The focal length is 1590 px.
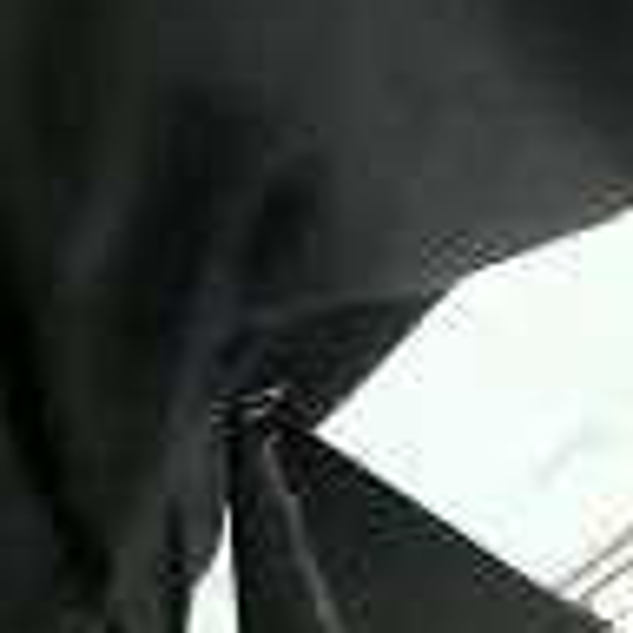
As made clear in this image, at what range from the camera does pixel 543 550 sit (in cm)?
51.2

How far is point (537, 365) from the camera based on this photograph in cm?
45.1

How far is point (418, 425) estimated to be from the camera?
422 millimetres

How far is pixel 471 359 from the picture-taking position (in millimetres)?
425

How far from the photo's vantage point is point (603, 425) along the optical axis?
1.638 ft

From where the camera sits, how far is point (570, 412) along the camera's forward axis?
1.571ft

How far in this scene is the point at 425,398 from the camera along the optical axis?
16.44 inches

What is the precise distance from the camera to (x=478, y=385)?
0.433 m

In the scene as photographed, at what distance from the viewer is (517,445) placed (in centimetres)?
46.5

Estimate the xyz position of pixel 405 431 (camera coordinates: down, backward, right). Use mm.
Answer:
(30, -418, 23)
